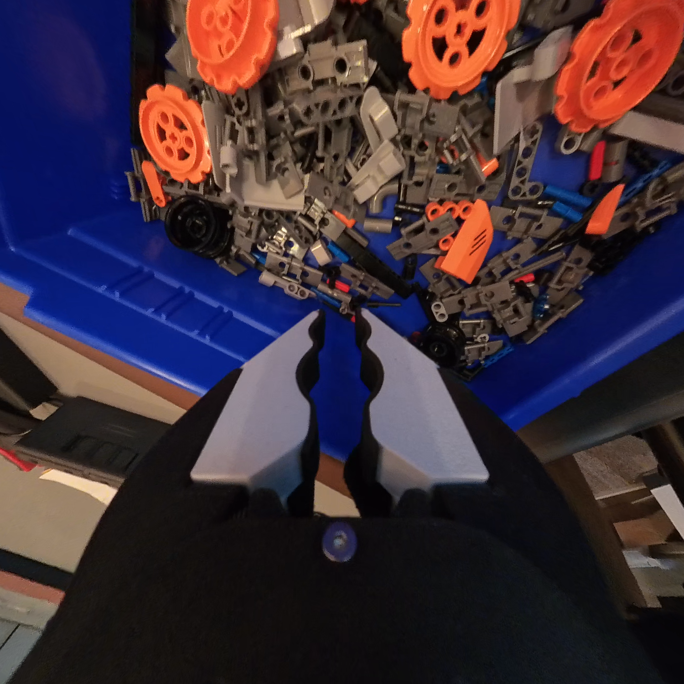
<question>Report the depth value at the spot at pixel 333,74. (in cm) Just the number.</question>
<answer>12.0</answer>
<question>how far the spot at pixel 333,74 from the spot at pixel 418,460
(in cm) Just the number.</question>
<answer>15.0</answer>
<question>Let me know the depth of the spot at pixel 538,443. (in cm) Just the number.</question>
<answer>23.7</answer>
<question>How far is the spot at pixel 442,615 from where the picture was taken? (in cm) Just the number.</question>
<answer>4.1</answer>
